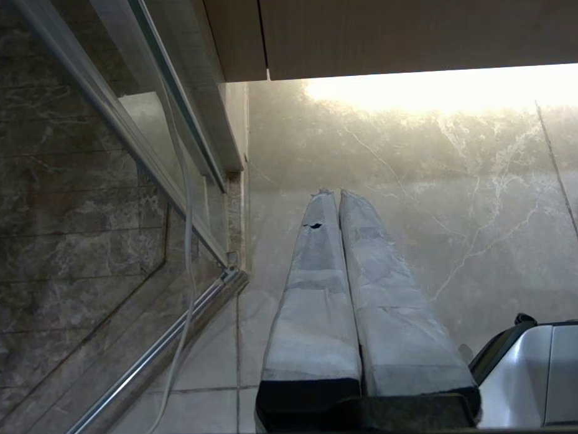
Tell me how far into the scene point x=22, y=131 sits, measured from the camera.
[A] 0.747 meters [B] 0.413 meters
A
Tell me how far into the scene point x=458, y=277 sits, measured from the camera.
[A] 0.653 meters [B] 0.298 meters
A
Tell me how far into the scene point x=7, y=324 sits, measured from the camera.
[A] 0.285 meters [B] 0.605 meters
B
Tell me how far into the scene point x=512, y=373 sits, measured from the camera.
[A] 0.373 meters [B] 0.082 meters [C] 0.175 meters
A
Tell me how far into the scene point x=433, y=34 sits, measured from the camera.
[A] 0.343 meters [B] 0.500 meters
B
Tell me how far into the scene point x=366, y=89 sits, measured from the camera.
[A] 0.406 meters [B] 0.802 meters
B
